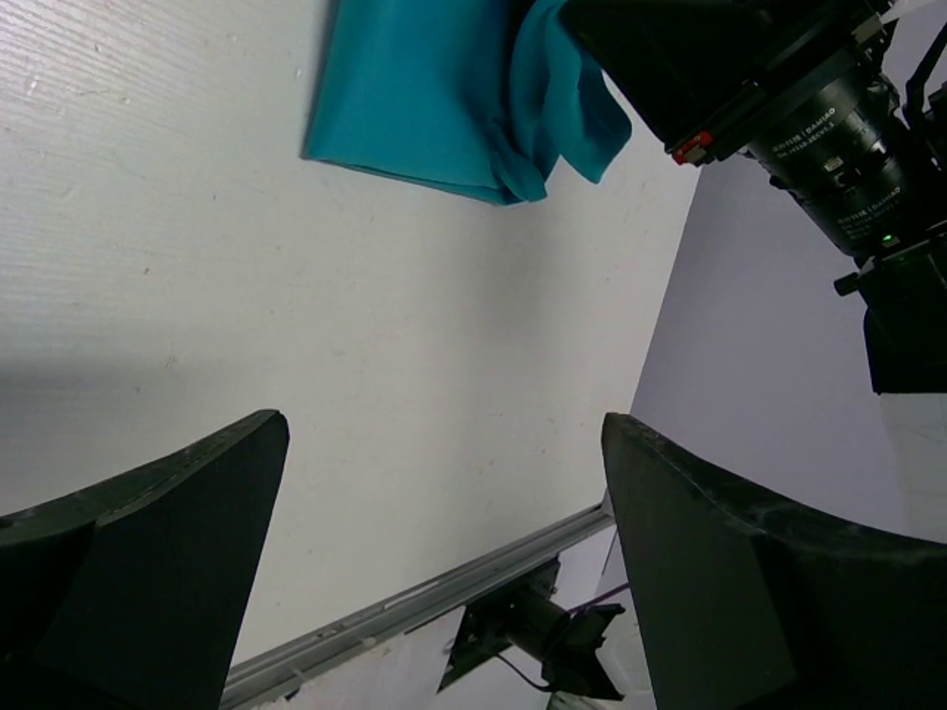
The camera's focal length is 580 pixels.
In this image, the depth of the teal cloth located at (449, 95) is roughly 334 millimetres.
